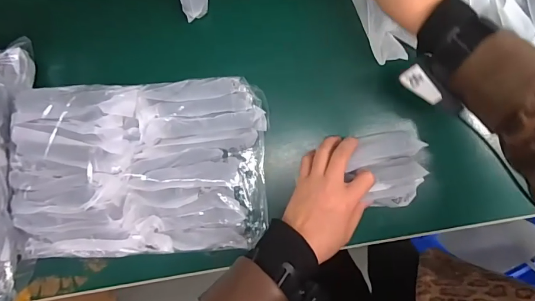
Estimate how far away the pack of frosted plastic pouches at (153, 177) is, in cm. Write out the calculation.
Opposite edges: (8, 177), (263, 161)
Actual size ≈ 31.5 cm
Size in pixels = √((263 - 8)² + (177 - 161)²) = 256 px
Focal length ≈ 370 px
Distance from the camera = focal length · actual size / size in pixels = 370 · 31.5 / 256 = 45.5 cm
